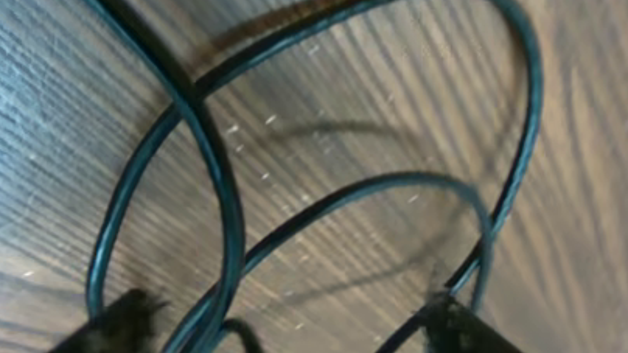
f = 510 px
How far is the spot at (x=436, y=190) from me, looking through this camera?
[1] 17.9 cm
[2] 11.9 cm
[1] 17.9 cm
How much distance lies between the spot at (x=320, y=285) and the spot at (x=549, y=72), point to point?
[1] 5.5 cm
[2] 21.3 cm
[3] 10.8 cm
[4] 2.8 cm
[3] 10.8 cm
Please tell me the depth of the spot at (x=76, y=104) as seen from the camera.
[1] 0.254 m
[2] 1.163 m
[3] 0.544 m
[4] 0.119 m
[4] 0.119 m
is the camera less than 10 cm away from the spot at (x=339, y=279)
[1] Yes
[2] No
[2] No
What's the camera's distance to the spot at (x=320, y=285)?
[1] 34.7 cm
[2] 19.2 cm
[2] 19.2 cm
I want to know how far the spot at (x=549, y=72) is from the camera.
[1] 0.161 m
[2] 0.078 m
[1] 0.161 m
